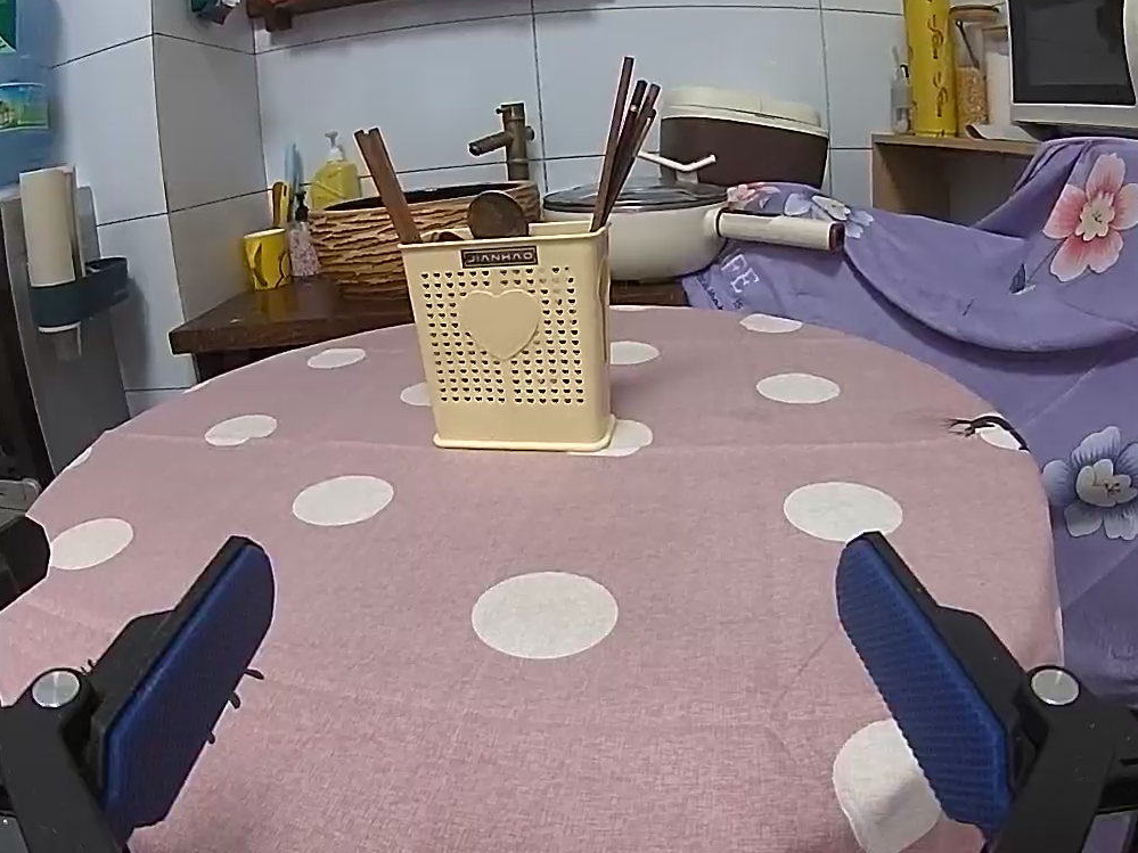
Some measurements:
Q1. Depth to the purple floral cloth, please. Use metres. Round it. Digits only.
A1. 0.57

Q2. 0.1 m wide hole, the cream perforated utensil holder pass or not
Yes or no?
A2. no

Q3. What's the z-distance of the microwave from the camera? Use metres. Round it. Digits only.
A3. 0.66

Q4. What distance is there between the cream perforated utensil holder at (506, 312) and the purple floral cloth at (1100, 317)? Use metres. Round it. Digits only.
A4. 0.61

